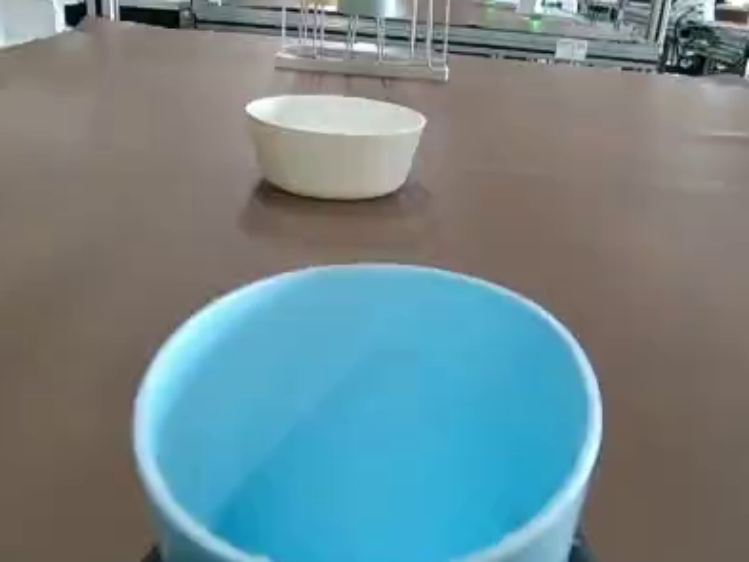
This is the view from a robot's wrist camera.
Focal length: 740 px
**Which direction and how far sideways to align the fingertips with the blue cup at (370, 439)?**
Left 0.002 m

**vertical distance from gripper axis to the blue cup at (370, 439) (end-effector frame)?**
Up 0.019 m

